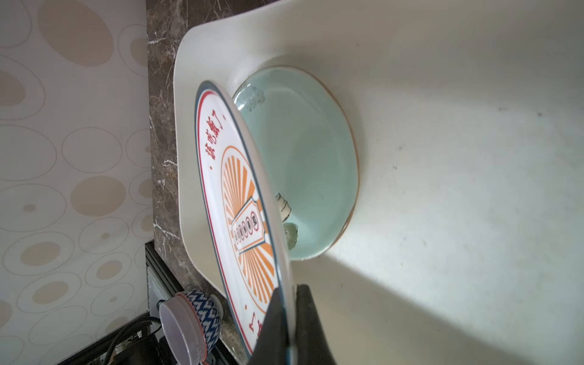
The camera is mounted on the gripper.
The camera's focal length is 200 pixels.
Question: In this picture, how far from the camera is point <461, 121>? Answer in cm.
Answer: Roughly 14 centimetres from the viewpoint.

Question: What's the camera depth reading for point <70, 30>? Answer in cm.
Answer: About 40 centimetres from the camera.

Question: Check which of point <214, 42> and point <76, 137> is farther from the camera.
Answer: That would be point <76, 137>.

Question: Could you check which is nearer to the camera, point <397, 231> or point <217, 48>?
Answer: Point <397, 231> is closest.

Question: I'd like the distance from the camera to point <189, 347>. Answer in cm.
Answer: Approximately 32 centimetres.

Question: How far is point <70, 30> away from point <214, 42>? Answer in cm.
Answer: approx 42 centimetres

